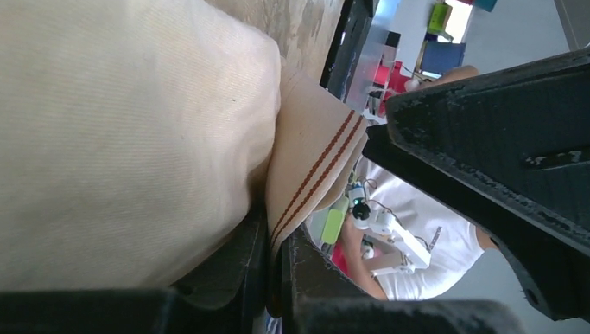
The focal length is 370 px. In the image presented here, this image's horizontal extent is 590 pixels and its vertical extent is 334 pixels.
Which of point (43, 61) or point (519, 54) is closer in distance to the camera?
point (43, 61)

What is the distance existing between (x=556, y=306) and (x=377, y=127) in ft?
0.356

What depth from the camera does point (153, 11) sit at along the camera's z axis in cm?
6.7

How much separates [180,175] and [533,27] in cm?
297.1

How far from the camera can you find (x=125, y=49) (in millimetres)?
66

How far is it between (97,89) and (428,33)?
265.6 centimetres

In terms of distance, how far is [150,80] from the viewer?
73mm

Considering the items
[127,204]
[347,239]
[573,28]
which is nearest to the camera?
[127,204]

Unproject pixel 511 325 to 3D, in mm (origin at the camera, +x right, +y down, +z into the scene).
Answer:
(19, 14, 33)

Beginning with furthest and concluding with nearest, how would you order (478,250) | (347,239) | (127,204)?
(478,250) → (347,239) → (127,204)

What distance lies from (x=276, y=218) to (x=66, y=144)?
68 mm

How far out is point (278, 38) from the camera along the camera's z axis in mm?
154

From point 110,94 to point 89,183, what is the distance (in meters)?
0.017

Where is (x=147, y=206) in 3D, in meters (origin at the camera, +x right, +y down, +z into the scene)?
(-0.032, 0.008, 0.081)

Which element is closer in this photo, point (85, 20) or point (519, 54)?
point (85, 20)

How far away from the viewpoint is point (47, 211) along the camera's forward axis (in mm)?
63

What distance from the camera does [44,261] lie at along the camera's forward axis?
6.5cm

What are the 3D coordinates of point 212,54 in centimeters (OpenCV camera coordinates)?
(-1.9, -2.6, 8.5)

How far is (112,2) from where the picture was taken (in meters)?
0.060

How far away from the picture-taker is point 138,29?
6.6 cm

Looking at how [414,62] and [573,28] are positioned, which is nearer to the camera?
[573,28]

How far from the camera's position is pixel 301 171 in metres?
0.119

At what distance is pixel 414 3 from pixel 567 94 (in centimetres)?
221.6
